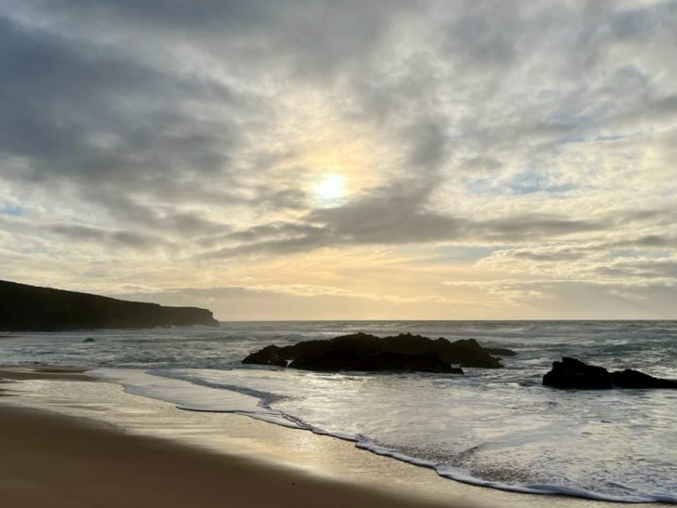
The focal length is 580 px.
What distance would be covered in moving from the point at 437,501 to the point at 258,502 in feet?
6.13

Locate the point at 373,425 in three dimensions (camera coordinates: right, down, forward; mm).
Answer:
(640, 3205, 11057)

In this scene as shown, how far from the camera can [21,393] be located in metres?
15.1

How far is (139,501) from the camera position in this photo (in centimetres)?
559

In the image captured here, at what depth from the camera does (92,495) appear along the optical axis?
569 cm

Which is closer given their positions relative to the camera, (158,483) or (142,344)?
(158,483)

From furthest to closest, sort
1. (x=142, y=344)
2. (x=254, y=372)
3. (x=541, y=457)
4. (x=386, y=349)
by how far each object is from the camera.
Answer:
(x=142, y=344)
(x=386, y=349)
(x=254, y=372)
(x=541, y=457)

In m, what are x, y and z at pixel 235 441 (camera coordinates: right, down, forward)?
(-1.63, 2.96, 9.29)

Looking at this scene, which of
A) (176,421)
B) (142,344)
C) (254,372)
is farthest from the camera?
(142,344)

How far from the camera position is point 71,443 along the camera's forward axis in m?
8.60

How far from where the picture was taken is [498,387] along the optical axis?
18595 mm

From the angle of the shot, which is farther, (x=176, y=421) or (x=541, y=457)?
(x=176, y=421)

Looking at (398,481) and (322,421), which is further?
(322,421)

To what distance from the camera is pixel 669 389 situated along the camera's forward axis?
726 inches

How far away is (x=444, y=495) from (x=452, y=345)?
2405 centimetres

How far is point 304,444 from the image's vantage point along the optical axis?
9.25 metres

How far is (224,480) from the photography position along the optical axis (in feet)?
22.3

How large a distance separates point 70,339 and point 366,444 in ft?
196

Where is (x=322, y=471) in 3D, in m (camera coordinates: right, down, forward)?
(-0.21, 2.76, 7.52)

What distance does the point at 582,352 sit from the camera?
3552 cm

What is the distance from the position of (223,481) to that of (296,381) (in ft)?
44.8

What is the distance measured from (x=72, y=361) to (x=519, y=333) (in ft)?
162

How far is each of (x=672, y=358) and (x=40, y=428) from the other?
30.4 m
